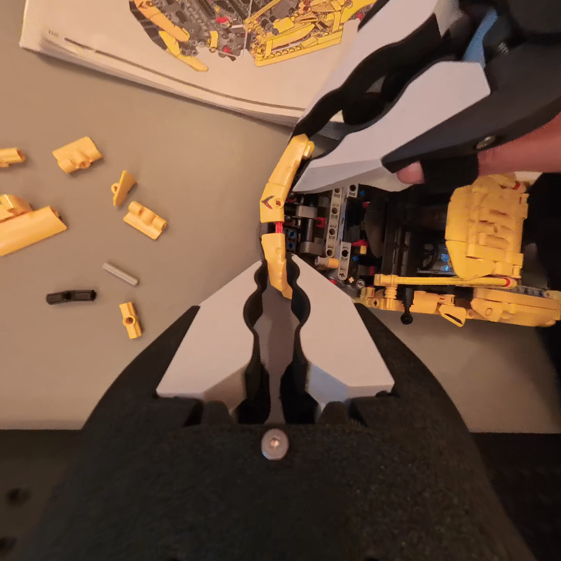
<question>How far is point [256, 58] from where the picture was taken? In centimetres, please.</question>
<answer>It's roughly 17.6 cm from the lens.</answer>
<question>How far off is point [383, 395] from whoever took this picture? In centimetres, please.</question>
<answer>It's roughly 6.3 cm from the lens.</answer>
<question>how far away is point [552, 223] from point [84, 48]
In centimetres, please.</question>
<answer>I'd say 34.9 cm.</answer>
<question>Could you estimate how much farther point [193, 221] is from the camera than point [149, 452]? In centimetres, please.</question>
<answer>12.5 cm, approximately.</answer>
